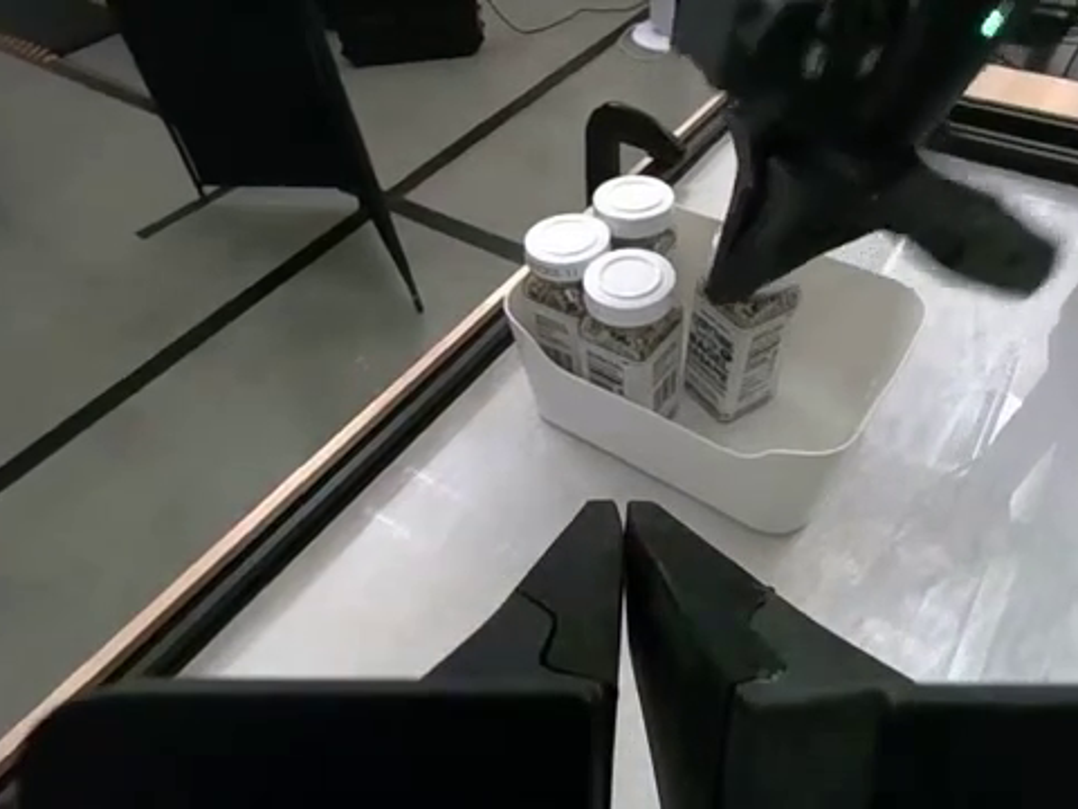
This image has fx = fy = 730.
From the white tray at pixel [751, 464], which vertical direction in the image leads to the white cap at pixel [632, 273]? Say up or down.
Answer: Up
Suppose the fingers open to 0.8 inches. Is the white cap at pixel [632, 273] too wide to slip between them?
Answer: Yes
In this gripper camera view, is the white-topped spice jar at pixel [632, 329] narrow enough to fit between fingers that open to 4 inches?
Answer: Yes
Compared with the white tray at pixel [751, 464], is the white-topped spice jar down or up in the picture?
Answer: Up
